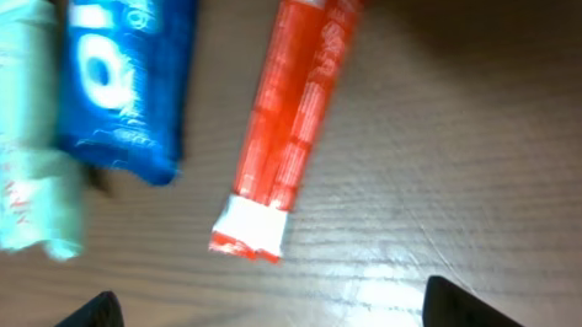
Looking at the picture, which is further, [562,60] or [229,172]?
[229,172]

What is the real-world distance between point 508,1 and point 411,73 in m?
0.04

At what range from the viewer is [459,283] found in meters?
0.17

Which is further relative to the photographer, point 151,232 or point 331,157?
point 151,232

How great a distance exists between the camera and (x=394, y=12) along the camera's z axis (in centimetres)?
14.9

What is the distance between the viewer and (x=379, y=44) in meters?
0.15

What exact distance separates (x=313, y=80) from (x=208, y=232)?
0.09 m

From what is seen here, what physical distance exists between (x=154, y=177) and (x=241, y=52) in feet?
0.23

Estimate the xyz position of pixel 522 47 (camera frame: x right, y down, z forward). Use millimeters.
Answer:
(78, -39, 141)

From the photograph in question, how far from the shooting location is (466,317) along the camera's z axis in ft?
0.25

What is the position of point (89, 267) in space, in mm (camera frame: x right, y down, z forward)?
(-119, 61, 224)

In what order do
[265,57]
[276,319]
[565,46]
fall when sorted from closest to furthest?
1. [565,46]
2. [265,57]
3. [276,319]

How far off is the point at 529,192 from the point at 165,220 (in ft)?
0.53

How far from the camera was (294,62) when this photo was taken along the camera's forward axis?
156 mm

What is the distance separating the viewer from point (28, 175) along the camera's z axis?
0.17m

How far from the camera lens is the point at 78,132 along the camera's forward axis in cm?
17.2

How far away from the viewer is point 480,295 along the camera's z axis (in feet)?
0.55

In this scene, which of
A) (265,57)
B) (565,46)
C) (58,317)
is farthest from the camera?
(58,317)

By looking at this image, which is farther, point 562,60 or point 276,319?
point 276,319

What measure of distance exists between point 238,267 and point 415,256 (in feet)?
0.27

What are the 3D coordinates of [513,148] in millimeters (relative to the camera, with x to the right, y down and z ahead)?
(80, -5, 150)

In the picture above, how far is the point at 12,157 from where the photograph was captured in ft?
0.56

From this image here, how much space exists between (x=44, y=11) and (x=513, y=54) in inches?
7.39
